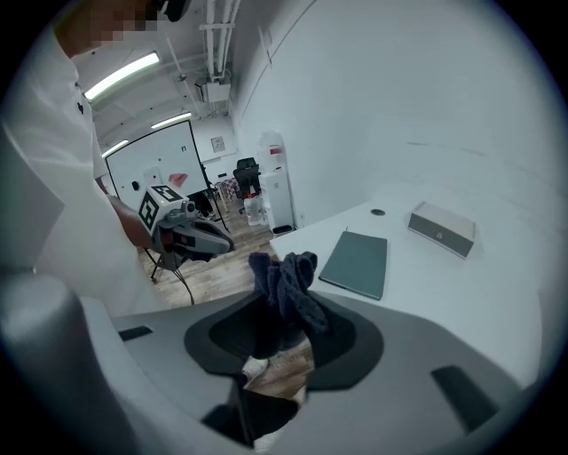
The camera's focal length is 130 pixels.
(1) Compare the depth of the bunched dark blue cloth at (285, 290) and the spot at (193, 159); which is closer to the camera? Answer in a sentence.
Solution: Looking at the bunched dark blue cloth at (285, 290) and the spot at (193, 159), what sits nearer the lens is the bunched dark blue cloth at (285, 290).
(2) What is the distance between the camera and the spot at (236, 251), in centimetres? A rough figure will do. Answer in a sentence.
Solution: Seen from the camera, the spot at (236, 251) lies at a depth of 169 cm.
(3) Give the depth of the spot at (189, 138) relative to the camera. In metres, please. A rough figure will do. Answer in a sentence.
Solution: In camera coordinates, the spot at (189, 138) has a depth of 1.22 m.
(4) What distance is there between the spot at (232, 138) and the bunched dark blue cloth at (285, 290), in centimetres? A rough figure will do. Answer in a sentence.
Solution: The actual distance between the spot at (232, 138) and the bunched dark blue cloth at (285, 290) is close to 483 cm.
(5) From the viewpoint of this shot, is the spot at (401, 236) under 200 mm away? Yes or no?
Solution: no
